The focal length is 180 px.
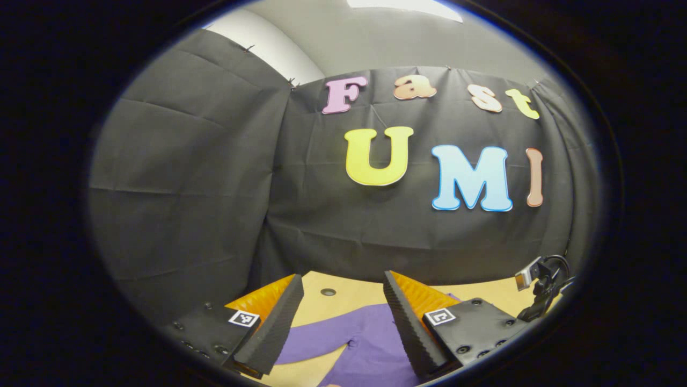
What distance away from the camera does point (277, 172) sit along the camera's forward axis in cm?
105.5

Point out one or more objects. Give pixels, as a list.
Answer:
- garment [370, 344]

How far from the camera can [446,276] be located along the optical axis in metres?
0.573

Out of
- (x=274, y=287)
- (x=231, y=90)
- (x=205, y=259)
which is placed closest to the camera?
(x=274, y=287)

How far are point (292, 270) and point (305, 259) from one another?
15.9 centimetres

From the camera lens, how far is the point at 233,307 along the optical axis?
0.242 ft

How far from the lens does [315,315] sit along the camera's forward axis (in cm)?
39.0

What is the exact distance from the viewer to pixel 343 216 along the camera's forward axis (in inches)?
31.84

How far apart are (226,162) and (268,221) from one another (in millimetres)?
487

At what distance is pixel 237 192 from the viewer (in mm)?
840

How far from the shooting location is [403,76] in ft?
2.932

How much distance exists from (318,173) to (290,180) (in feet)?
0.634

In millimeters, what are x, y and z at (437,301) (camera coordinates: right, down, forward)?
(63, 80, 82)

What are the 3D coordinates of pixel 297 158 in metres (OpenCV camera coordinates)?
(-0.285, -0.275, 1.019)

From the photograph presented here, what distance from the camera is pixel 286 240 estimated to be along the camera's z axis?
93.6 cm

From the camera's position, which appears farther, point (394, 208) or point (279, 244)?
point (279, 244)

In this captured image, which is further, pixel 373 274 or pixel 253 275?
pixel 253 275

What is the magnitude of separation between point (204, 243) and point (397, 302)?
91.4 centimetres
